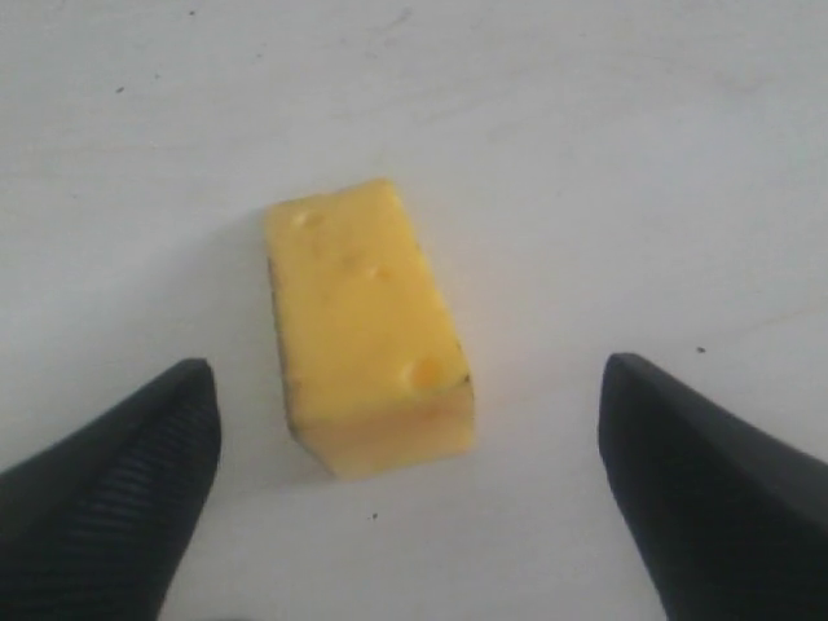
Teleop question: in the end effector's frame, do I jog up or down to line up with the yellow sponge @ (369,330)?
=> It's up.
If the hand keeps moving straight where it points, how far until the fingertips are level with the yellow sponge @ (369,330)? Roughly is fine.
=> About 1 cm, forward only.
